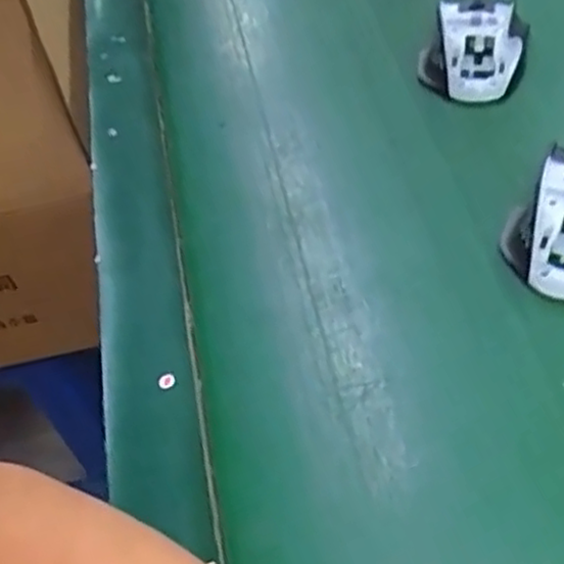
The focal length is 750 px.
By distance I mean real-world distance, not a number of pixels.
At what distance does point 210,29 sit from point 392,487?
0.427 meters

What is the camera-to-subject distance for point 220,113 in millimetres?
559

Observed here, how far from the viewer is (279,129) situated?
528 mm

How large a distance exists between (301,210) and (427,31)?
7.68 inches

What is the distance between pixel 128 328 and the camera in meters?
0.434

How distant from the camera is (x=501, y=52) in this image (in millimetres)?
528

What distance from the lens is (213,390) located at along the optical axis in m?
0.409

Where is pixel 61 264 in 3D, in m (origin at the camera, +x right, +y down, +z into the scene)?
(-0.202, -0.016, 0.711)

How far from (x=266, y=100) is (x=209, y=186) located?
0.303 ft

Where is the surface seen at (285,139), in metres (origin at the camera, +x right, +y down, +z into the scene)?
(0.003, -0.097, 0.519)

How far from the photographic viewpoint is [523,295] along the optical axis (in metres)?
0.415

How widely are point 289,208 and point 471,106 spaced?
0.158m

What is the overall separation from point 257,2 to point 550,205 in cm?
33.5

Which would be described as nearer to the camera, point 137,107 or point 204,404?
point 204,404

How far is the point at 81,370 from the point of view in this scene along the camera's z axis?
0.837 meters

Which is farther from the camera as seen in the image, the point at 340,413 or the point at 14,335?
the point at 14,335

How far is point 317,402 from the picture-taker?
1.264 ft

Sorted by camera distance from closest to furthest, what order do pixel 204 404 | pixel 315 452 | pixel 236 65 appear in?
pixel 315 452 → pixel 204 404 → pixel 236 65

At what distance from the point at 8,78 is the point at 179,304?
0.830 ft

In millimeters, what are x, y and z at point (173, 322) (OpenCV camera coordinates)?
(-63, 24, 439)

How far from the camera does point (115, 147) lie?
53.9 centimetres

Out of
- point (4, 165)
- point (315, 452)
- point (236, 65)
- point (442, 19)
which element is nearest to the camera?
point (315, 452)
